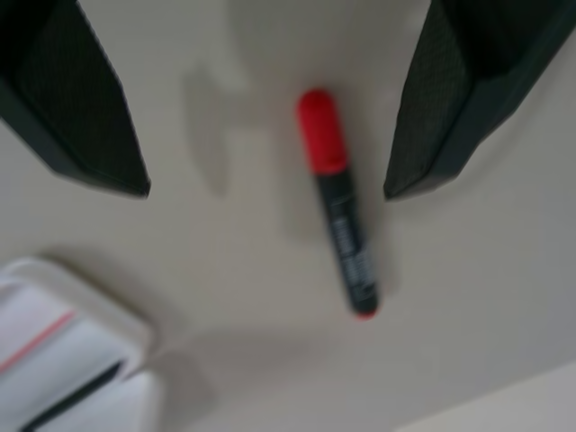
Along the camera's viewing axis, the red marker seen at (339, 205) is 0.158 m out.
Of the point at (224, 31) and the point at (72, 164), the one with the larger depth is the point at (224, 31).
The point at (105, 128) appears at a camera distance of 0.081 m.
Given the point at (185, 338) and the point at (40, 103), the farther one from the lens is the point at (185, 338).
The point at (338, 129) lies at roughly 0.144 m from the camera.
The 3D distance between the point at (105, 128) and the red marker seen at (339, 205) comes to 0.102 m.
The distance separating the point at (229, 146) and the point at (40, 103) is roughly 0.096 m.
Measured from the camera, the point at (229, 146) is 0.155 m away.
